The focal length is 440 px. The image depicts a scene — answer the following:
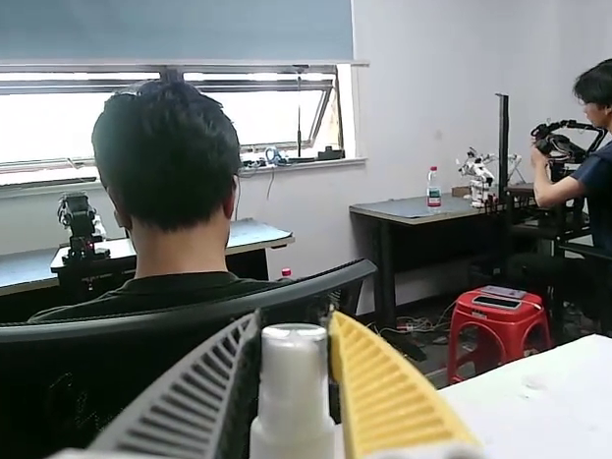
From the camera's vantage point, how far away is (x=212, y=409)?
0.290ft

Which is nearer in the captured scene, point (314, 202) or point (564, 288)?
point (564, 288)

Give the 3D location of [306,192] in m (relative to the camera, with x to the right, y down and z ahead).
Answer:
(0.005, -0.181, 2.149)

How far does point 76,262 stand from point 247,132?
120.9 centimetres

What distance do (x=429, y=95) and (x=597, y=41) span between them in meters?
1.077

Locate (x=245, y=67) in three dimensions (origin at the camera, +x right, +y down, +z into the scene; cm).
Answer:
(-25.6, -68.2, 187.4)

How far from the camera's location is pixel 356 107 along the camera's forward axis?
214.6 centimetres

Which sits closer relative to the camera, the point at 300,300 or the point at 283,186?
the point at 300,300

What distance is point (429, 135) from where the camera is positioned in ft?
7.613

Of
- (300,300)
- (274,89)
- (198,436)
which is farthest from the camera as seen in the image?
(274,89)

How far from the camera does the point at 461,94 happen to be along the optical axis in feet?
7.668

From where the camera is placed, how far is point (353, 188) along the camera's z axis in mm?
2234

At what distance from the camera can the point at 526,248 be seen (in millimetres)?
1741

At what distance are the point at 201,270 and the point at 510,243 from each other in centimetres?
156.4

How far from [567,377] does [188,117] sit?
554 mm

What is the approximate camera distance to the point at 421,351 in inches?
74.30

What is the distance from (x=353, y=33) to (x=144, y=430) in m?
2.135

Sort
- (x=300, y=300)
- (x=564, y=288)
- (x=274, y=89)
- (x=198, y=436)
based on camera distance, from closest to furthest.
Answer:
(x=198, y=436) → (x=300, y=300) → (x=564, y=288) → (x=274, y=89)

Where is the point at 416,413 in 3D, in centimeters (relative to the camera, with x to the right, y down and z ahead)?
(2.1, 3.6, 8.6)

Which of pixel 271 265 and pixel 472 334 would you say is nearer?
pixel 472 334

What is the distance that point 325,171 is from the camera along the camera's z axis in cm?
216.6

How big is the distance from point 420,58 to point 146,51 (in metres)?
1.301

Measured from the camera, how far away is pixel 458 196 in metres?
2.219
